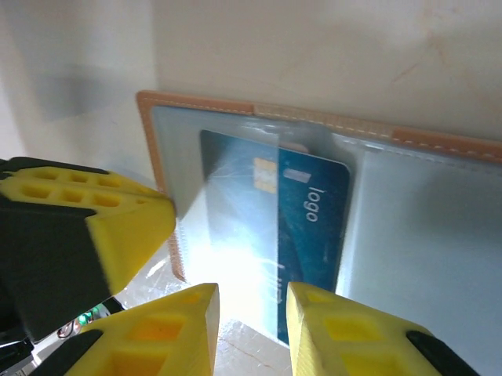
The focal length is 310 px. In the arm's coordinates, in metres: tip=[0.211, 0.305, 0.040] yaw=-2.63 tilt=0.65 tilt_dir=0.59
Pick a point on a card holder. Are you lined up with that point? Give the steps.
Card holder: at (419, 247)
Spot straight below the gripper: (294, 256)
Offset right in the image ≈ 0.036 m
Offset up in the image ≈ 0.021 m
Image right, in the arm's axes = (cos(yaw), sin(yaw)) = (cos(-2.63), sin(-2.63)) = (-0.872, -0.490)
Image up, in the arm's axes = (-sin(yaw), cos(yaw)) = (0.490, -0.872)
Move = offset right × image right + offset up × image up = 0.036 × (-0.872, -0.490) + 0.021 × (0.490, -0.872) = (-0.021, -0.036) m
Goal = tip + move = (0.211, 0.305) + (-0.021, -0.036) = (0.190, 0.269) m
Length of the move = √((-0.021)² + (-0.036)²) = 0.042 m
Lined up (within 0.02 m)? 0.042 ≥ 0.02, so no
